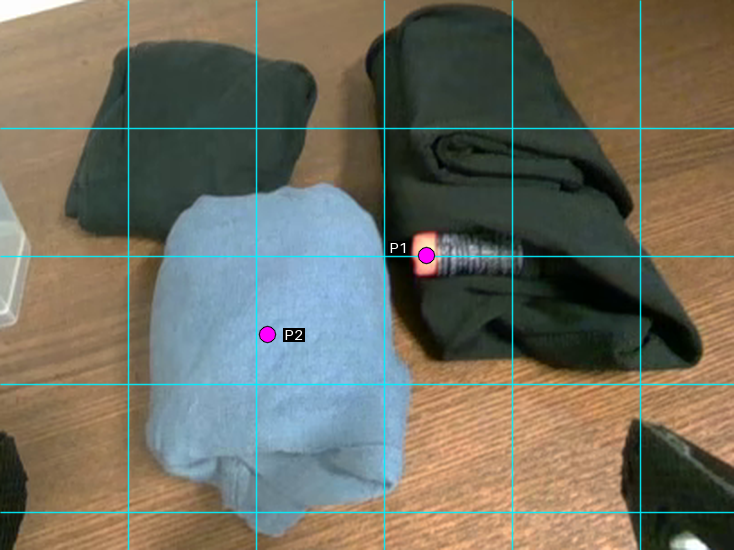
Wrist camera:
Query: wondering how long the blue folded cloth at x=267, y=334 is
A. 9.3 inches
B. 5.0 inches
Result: B.
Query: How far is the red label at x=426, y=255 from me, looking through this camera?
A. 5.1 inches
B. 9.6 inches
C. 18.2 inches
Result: B.
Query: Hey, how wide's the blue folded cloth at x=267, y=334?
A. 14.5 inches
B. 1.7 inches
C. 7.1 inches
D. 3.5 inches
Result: D.
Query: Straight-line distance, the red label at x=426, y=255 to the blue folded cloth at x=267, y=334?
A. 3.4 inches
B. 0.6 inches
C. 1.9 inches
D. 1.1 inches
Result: A.
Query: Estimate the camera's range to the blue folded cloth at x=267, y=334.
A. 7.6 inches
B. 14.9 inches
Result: A.
